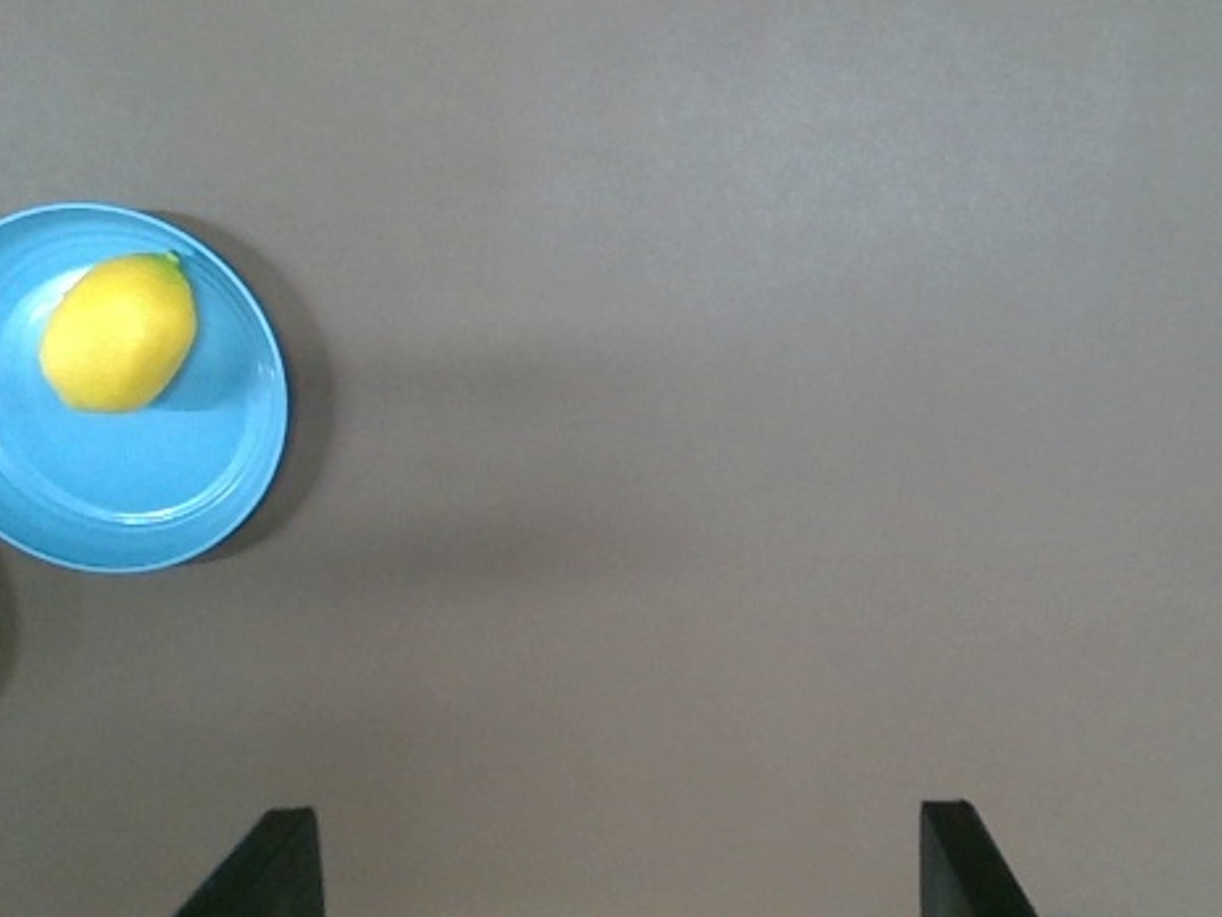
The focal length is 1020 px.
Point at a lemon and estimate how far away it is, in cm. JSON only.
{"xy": [119, 335], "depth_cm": 50.4}
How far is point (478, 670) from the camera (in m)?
0.61
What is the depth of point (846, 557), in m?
0.60
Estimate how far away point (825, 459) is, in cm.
58.7
